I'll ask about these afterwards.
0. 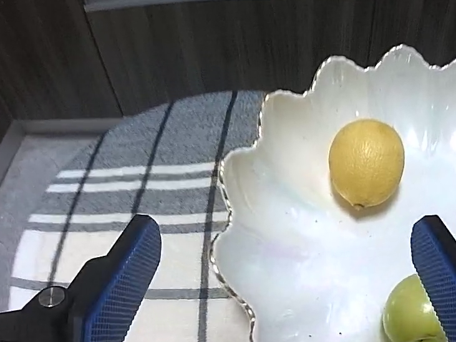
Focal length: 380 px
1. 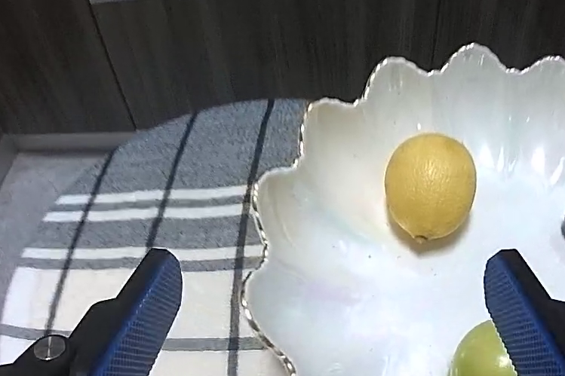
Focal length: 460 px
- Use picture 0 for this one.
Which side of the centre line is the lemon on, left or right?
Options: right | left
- right
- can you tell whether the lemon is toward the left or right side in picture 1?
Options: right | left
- right
